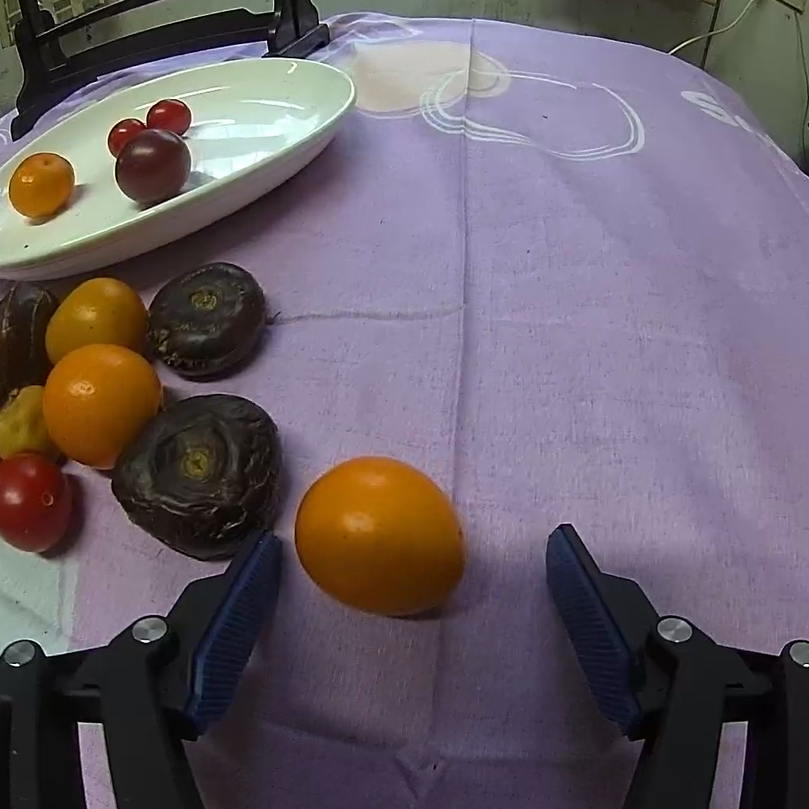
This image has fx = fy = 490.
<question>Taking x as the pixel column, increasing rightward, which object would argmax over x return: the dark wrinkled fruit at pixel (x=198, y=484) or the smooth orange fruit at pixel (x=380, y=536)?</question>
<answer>The smooth orange fruit</answer>
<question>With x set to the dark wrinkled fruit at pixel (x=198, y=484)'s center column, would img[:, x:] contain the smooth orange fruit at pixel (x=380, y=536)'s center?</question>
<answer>Yes</answer>
